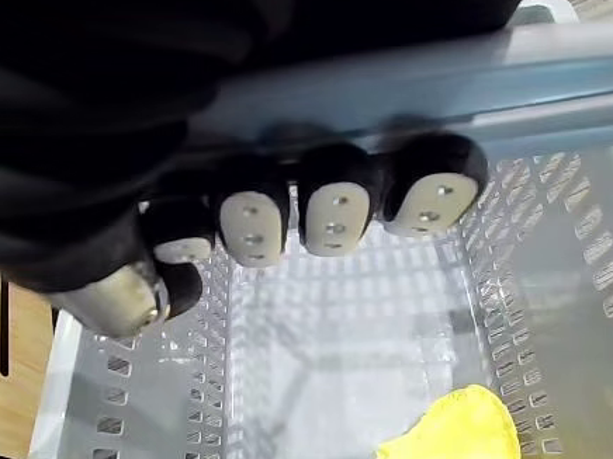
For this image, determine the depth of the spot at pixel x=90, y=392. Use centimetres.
18.5
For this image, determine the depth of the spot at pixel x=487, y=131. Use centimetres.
9.2
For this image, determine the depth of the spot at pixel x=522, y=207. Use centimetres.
27.0
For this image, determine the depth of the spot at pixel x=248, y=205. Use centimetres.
8.6
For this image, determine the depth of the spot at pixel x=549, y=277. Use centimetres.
24.4
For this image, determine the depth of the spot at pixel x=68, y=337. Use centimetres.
18.5
